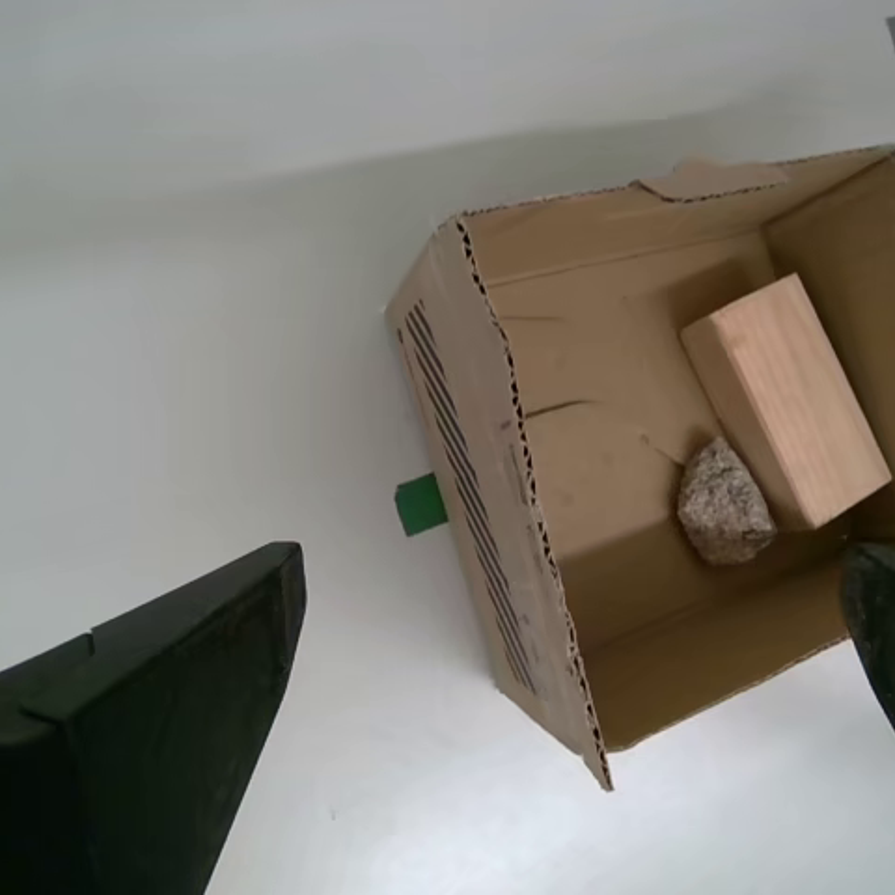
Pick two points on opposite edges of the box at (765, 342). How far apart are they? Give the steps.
Physical size ≈ 20.2 cm
Edges: (725, 169), (834, 642)
Apparent size = √((834 - 725)² + (642 - 169)²) = 485 px
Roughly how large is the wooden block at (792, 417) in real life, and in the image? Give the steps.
Physical size ≈ 12.2 cm
Edges: (737, 302), (838, 512)
Apparent size = √((838 - 737)² + (512 - 302)²) = 233 px
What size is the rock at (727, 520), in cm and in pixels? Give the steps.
Physical size ≈ 5.9 cm
Edges: (692, 459), (749, 557)
Apparent size = √((749 - 692)² + (557 - 459)²) = 113 px
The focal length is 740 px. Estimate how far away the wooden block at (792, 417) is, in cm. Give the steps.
Depth = focal length × physical size / apparent size = 740 × 12.2 / 233 = 38.7 cm
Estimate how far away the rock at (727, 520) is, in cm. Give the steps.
Depth = focal length × physical size / apparent size = 740 × 5.9 / 113 = 38.6 cm
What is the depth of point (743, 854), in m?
0.405
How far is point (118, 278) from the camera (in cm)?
32.5
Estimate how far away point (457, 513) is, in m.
0.337
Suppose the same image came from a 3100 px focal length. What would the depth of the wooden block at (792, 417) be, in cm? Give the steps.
Depth = focal length × physical size / apparent size = 3100 × 12.2 / 233 = 162.3 cm
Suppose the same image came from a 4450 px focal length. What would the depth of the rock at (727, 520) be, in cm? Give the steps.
Depth = focal length × physical size / apparent size = 4450 × 5.9 / 113 = 232.3 cm
